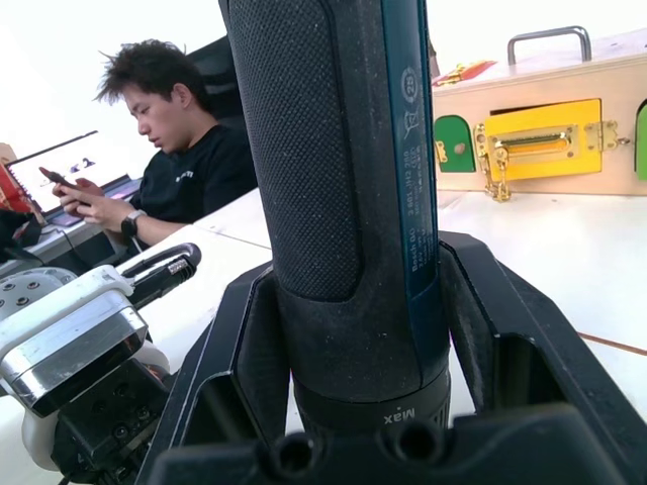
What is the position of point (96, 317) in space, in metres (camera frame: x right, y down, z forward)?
(-0.075, 0.026, 0.129)

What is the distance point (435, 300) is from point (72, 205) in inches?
42.40

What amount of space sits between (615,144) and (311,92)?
1.287ft

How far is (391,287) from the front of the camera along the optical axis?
7.2 cm

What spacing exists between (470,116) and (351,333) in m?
0.388

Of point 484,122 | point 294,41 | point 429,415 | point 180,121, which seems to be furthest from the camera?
point 180,121

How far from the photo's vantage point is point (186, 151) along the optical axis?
1060mm

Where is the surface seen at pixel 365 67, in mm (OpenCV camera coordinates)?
(7, -27, 61)

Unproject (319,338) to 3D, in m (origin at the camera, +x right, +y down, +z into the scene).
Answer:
(-0.001, 0.020, 0.077)

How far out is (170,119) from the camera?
101.2cm

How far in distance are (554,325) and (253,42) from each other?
0.214ft

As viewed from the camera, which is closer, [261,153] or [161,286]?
[261,153]

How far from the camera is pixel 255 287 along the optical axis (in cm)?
7.9

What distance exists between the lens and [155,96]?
982 millimetres

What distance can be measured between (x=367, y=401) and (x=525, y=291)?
0.038 m

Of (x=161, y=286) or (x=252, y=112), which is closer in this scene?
(x=252, y=112)

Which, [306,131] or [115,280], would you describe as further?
[115,280]

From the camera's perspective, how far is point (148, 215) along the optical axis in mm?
1008

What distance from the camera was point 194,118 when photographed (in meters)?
1.047

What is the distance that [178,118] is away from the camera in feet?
3.348

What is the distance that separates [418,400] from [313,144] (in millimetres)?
57

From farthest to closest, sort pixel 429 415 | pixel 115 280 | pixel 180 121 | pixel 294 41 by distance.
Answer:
pixel 180 121 > pixel 115 280 > pixel 429 415 > pixel 294 41

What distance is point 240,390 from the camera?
6.2 centimetres
